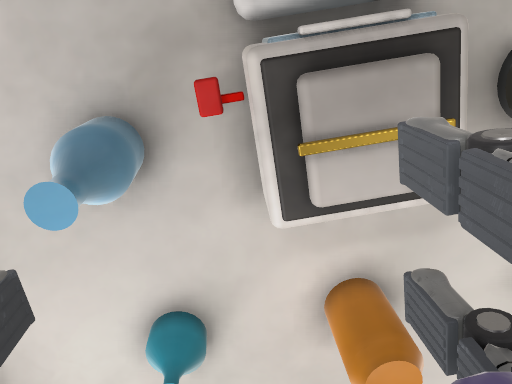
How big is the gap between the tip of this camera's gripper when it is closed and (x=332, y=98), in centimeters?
21.3

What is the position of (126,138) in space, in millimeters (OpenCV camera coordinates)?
(-119, -49, 393)

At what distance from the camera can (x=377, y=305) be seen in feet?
1.515

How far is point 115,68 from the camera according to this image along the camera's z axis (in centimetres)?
41.5

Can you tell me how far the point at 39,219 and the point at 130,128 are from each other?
156mm

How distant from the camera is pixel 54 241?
18.55 inches

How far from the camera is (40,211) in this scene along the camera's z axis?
292 mm

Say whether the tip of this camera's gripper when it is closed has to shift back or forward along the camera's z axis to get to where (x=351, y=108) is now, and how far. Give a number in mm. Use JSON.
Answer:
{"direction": "forward", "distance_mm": 181}

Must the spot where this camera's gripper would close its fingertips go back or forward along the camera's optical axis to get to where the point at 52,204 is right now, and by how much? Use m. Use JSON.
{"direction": "forward", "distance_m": 0.146}

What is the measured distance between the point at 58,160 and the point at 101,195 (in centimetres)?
4.3

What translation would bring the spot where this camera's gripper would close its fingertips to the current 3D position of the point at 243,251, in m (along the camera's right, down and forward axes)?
(-0.001, 0.045, 0.347)

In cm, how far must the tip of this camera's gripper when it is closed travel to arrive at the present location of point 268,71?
22.2

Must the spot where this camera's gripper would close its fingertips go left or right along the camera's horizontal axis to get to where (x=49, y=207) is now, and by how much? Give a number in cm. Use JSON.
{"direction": "left", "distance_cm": 12.7}

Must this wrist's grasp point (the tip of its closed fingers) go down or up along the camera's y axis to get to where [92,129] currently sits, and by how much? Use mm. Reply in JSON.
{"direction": "up", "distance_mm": 77}

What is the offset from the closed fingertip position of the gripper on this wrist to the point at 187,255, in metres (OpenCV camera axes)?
(-0.065, 0.049, 0.344)

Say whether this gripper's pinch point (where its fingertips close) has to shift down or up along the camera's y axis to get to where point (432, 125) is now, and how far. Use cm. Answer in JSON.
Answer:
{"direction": "up", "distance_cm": 4.2}

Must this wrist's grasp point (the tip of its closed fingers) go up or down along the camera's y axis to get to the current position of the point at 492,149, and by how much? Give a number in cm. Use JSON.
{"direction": "up", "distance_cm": 3.3}

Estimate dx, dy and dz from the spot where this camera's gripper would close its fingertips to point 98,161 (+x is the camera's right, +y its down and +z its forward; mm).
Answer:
(-114, -48, 201)

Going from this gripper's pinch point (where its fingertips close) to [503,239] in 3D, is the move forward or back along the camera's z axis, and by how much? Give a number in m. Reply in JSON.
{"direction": "back", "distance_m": 0.056}

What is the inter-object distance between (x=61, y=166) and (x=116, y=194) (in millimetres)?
61
